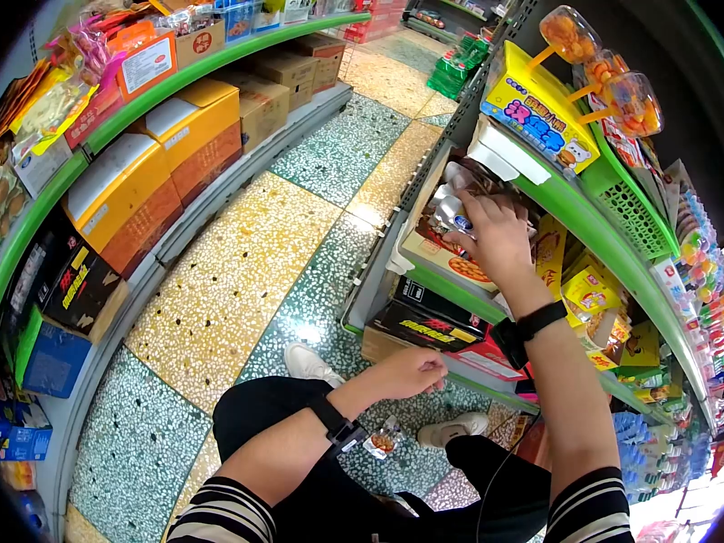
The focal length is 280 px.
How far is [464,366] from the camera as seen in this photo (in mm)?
721

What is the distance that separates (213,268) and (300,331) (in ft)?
1.153

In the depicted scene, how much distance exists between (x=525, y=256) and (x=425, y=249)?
16.5 cm

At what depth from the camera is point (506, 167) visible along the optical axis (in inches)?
9.30

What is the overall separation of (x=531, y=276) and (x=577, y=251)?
17.9 centimetres

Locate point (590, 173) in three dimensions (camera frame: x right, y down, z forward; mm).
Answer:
(229, -99, 197)

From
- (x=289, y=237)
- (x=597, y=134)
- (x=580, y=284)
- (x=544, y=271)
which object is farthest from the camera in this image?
(x=289, y=237)

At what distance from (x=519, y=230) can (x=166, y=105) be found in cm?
85.4

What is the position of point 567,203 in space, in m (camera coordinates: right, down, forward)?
(0.221, -0.073, 0.233)

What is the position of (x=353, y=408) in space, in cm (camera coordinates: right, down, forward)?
(-1.1, 16.5, 30.6)

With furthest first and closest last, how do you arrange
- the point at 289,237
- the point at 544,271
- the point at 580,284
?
the point at 289,237
the point at 544,271
the point at 580,284

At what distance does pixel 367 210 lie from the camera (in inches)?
41.04

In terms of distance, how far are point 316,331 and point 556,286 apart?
66.3 centimetres

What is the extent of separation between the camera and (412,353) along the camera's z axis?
353 mm

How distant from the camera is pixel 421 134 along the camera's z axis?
1305 millimetres

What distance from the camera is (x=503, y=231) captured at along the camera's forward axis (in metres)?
0.312

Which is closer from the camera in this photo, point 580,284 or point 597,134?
point 597,134

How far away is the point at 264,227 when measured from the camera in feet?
3.001

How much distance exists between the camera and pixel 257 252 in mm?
875

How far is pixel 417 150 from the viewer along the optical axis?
4.041 feet

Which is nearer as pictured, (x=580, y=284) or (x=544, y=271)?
(x=580, y=284)

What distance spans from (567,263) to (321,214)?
2.645 ft

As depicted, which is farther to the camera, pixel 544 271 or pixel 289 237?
pixel 289 237
